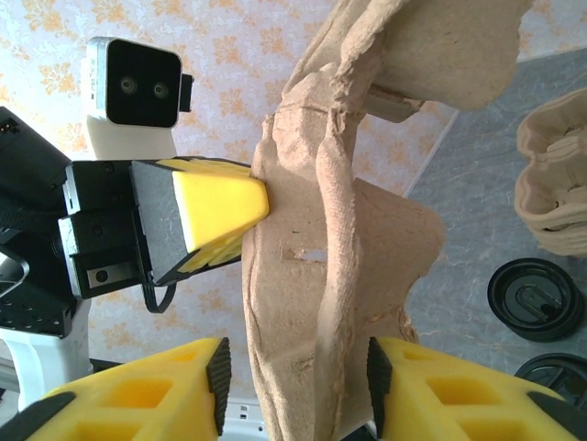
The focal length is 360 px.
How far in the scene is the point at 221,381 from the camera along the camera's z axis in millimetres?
86

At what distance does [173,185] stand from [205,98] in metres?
0.57

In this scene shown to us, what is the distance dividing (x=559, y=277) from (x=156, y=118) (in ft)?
1.45

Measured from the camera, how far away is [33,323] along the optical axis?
0.912 ft

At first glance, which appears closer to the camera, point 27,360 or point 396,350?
point 396,350

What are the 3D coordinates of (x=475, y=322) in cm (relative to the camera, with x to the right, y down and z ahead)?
(25.5, 14.9, 50.9)

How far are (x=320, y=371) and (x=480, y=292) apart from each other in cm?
51.4

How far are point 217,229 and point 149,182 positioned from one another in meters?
0.04

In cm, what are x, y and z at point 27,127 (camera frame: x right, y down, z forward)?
(-16.9, -5.6, 22.2)

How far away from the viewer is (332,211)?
86 millimetres

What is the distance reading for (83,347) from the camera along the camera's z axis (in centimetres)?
35.0

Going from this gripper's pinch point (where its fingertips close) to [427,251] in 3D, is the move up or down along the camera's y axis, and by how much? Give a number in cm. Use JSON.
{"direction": "up", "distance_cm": 2.4}

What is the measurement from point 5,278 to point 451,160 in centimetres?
72.2

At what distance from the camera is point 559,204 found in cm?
42.5

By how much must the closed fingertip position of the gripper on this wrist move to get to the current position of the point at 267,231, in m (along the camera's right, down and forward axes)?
(-0.013, -0.029, 0.056)

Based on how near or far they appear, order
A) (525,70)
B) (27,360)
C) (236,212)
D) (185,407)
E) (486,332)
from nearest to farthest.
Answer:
(185,407) → (236,212) → (27,360) → (486,332) → (525,70)

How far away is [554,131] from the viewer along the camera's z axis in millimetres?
491

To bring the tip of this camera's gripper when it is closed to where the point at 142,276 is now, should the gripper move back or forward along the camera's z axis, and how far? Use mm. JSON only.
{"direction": "forward", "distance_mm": 94}

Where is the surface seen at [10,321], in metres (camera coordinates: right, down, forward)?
(-0.221, 0.080, 0.273)

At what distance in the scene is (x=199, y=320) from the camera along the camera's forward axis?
2.449 feet

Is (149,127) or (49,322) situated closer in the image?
(149,127)

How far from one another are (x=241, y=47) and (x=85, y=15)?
0.26 meters

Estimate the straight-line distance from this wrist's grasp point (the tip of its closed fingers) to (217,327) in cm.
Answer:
72.0

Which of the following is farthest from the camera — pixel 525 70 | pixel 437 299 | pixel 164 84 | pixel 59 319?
pixel 525 70

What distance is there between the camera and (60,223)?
0.18m

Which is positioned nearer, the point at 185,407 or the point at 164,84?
the point at 185,407

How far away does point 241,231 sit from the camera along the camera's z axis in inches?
6.12
